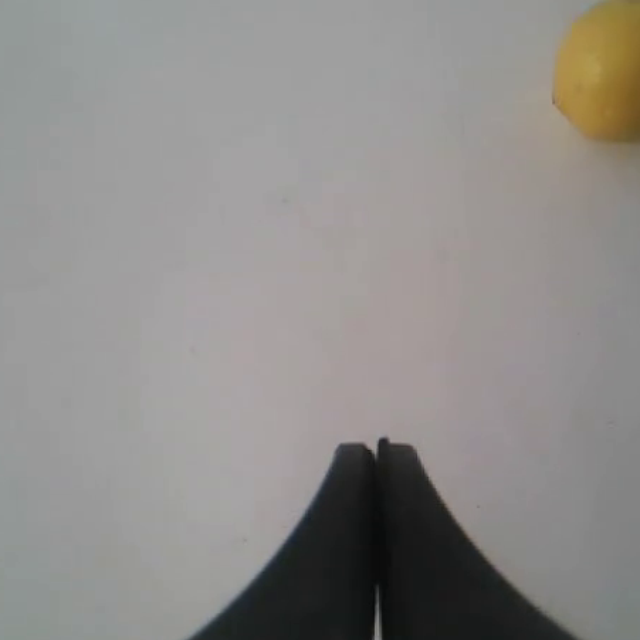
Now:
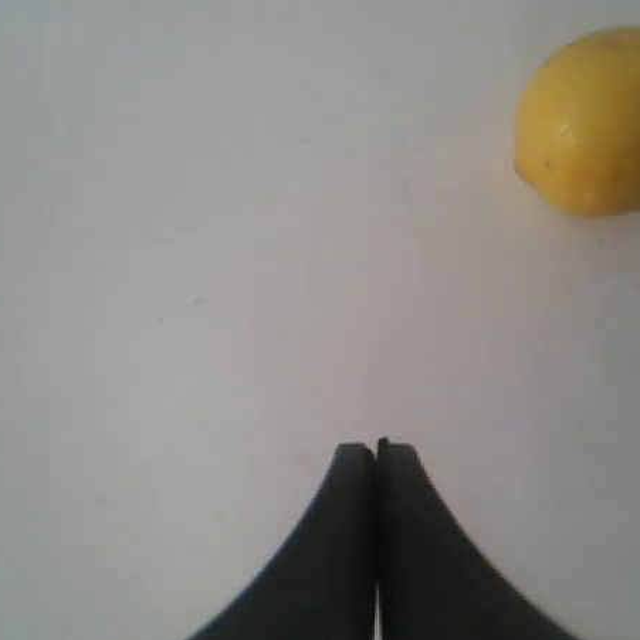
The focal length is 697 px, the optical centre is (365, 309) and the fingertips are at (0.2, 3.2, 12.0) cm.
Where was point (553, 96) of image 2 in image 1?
[584, 33]
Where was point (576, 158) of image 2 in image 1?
[600, 80]
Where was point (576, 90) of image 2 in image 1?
[603, 27]
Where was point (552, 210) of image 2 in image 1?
[584, 140]
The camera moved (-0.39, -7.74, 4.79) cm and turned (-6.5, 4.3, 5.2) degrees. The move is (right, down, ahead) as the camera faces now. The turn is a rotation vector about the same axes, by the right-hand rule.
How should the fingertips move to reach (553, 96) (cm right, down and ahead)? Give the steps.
Match in image 1: (584, 33)
Lens distortion: small
Without the rotation = (584, 33) rotated by (6.5, -4.3, -5.2) degrees = (508, -74)
Parallax in y = -74 - 96 = -170 px
Pixels from centre = -74 - 309 = -383 px
Depth = (focal length * move down - pixels from centre * move ahead) / parallax = (697 * (-7.74) - (-383) * 4.79) / (-170) = (-5394.78 - (-1834.57)) / (-170) = -3560.21 / (-170) = 20.9 cm
Right of the camera = (x - centre x) * depth / focal length = (553 - 365) * 20.9 / 697 = 5.6 cm
Down from the camera = (y - centre y) * depth / focal length = (96 - 309) * 20.9 / 697 = -6.4 cm
Offset = (right, down, depth) - fingertips = (5.6, -6.4, 20.9) - (0.2, 3.2, 12.0) = (5.4, -9.6, 8.9) cm
If I closed now, would that point be between the fingertips? no
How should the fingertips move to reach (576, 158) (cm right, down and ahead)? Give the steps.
Match in image 1: (600, 80)
Lens distortion: small
Without the rotation = (600, 80) rotated by (6.5, -4.3, -5.2) degrees = (527, -24)
Parallax in y = -24 - 158 = -182 px
Pixels from centre = -24 - 309 = -333 px
Depth = (focal length * move down - pixels from centre * move ahead) / parallax = (697 * (-7.74) - (-333) * 4.79) / (-182) = (-5394.78 - (-1595.07)) / (-182) = -3799.71 / (-182) = 20.9 cm
Right of the camera = (x - centre x) * depth / focal length = (576 - 365) * 20.9 / 697 = 6.3 cm
Down from the camera = (y - centre y) * depth / focal length = (158 - 309) * 20.9 / 697 = -4.5 cm
Offset = (right, down, depth) - fingertips = (6.3, -4.5, 20.9) - (0.2, 3.2, 12.0) = (6.1, -7.7, 8.9) cm
If I closed now, would that point be between the fingertips? no
